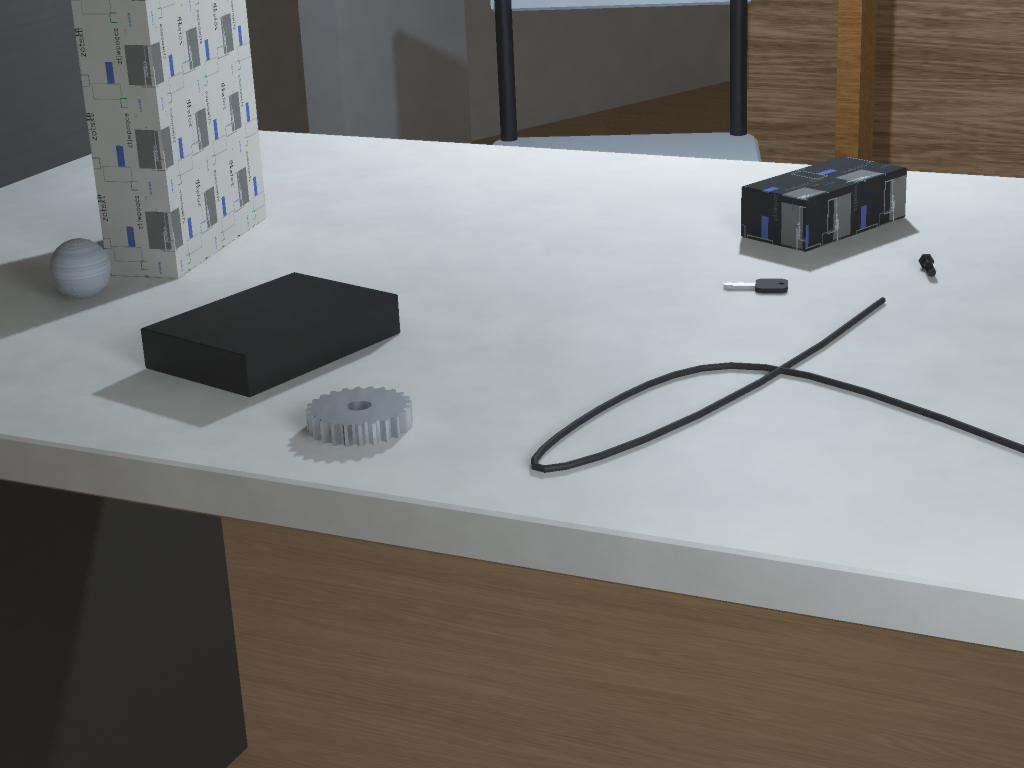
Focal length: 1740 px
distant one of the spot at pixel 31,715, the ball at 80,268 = The spot at pixel 31,715
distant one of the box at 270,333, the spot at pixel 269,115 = The spot at pixel 269,115
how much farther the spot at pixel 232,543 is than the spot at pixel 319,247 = 1.23 m
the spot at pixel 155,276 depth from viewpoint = 1.28 m
